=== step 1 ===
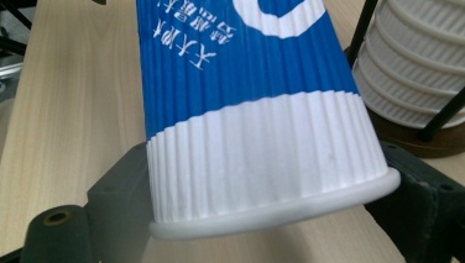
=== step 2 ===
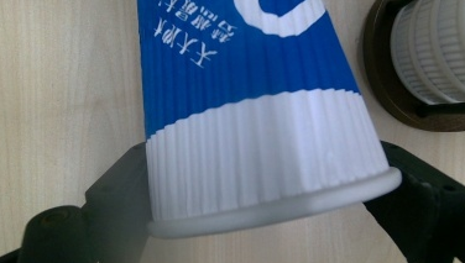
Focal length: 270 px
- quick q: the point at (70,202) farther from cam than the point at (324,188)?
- yes
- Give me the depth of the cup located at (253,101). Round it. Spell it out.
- five centimetres
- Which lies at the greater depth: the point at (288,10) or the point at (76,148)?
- the point at (76,148)
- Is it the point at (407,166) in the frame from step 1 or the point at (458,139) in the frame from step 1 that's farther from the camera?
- the point at (458,139) in the frame from step 1
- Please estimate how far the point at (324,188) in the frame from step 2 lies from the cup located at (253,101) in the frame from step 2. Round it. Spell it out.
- two centimetres
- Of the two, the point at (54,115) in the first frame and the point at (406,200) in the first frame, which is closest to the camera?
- the point at (406,200) in the first frame
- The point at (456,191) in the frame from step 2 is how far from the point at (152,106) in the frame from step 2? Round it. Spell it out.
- seven centimetres
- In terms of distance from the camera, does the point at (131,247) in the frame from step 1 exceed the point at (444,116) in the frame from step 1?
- no
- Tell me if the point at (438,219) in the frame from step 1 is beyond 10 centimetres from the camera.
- no
